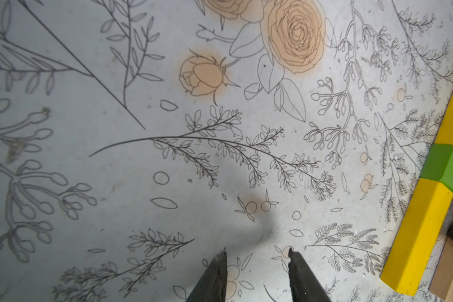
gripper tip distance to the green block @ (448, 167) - 6.7 inches
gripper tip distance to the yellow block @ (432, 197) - 6.1 inches
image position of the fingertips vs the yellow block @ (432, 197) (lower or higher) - lower
